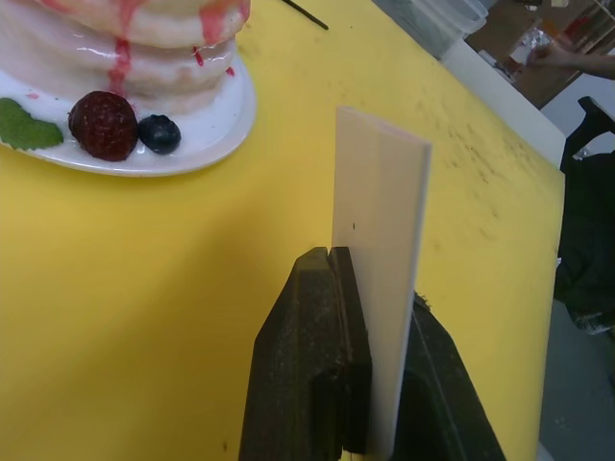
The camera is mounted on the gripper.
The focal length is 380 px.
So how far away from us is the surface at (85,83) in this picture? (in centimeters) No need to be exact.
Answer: 11 cm
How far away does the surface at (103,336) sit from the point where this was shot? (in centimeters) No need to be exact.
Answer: 10 cm
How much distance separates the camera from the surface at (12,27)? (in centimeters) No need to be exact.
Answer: 11 cm
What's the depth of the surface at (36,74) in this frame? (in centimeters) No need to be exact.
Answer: 11 cm
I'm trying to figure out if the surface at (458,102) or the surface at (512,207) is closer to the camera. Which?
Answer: the surface at (512,207)
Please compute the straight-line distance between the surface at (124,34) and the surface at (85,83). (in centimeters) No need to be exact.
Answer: 2 cm
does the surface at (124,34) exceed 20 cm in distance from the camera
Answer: no
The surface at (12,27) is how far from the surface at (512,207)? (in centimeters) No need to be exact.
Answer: 30 cm
